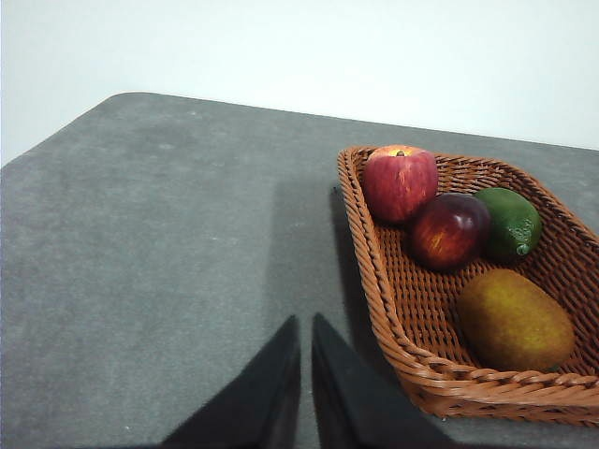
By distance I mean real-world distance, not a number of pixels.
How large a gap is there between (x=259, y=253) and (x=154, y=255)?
0.274 feet

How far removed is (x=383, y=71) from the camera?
683 mm

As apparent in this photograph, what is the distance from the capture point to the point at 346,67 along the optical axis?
2.225ft

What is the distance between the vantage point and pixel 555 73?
2.243 feet

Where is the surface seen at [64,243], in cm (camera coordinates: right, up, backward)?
(-19.1, -1.5, -33.6)

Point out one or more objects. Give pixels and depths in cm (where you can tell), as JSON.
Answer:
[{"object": "basket", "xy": [393, 280]}, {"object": "yellowish fruit", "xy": [516, 321], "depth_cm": 24.8}]

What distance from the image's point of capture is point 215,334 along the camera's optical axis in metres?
0.276

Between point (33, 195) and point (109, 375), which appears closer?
point (109, 375)

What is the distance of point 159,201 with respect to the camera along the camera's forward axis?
0.410 meters

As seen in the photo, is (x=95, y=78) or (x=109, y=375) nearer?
(x=109, y=375)

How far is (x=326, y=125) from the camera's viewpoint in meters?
0.676

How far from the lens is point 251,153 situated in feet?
1.768

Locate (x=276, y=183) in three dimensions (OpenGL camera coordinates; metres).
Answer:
(-0.034, 0.047, -0.477)

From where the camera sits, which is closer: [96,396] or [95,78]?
[96,396]

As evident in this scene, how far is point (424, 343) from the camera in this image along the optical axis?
0.920 feet

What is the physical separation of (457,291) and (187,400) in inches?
8.35

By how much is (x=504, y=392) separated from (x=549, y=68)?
65.5 centimetres

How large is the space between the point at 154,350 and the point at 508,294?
218 mm
